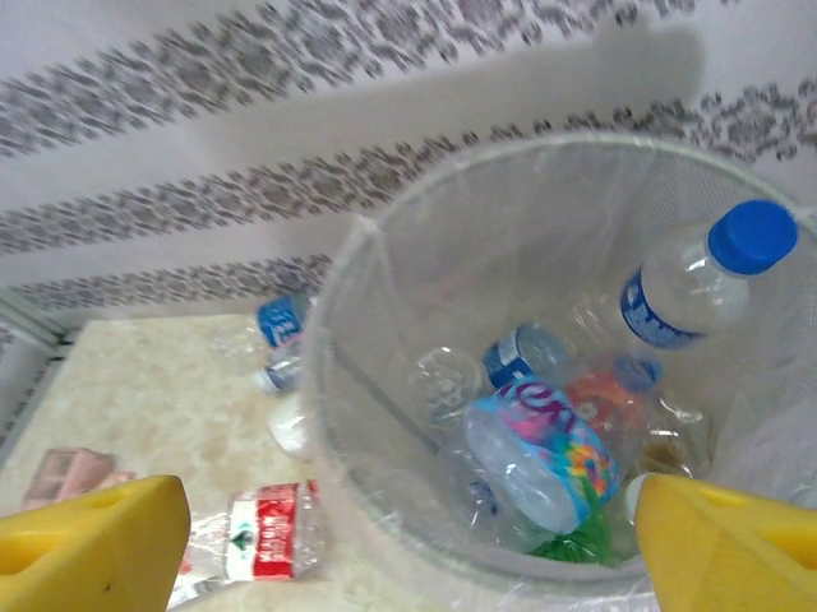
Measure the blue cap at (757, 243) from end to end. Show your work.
Real size ≈ 3.1 cm
Endpoints: (730, 210), (774, 263)
Size in the image = √((774 - 730)² + (263 - 210)²) = 69 px
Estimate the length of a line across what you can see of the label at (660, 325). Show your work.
Real size ≈ 4.7 cm
Endpoints: (624, 288), (681, 347)
Size in the image = √((681 - 624)² + (347 - 288)²) = 82 px
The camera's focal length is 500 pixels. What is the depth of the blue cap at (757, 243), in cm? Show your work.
Distance from the camera = focal length × real size / size in the image = 500 × 3.1 / 69 = 22.5 cm
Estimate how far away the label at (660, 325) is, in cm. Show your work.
Distance from the camera = focal length × real size / size in the image = 500 × 4.7 / 82 = 28.7 cm
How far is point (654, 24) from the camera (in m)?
0.327
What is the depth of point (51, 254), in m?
0.674
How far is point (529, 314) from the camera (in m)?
0.418
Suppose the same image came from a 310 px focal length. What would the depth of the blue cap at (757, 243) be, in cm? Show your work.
Distance from the camera = focal length × real size / size in the image = 310 × 3.1 / 69 = 13.9 cm
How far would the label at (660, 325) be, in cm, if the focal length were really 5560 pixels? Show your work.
Distance from the camera = focal length × real size / size in the image = 5560 × 4.7 / 82 = 318.7 cm
